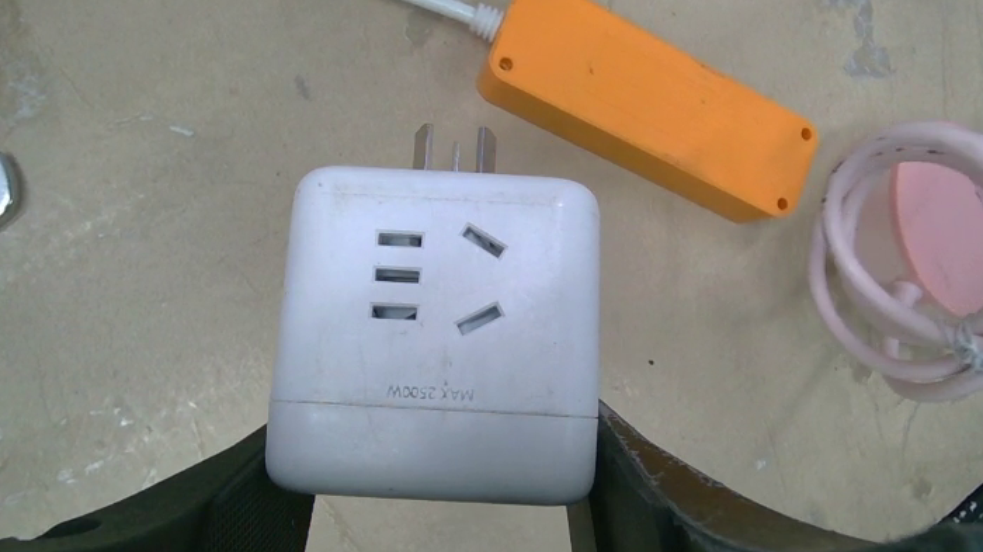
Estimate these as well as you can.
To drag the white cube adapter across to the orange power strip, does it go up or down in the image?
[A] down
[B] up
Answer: B
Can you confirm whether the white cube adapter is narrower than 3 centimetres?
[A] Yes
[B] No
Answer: B
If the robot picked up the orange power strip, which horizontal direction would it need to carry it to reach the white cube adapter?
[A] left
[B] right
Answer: A
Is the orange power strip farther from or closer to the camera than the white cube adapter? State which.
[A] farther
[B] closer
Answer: A
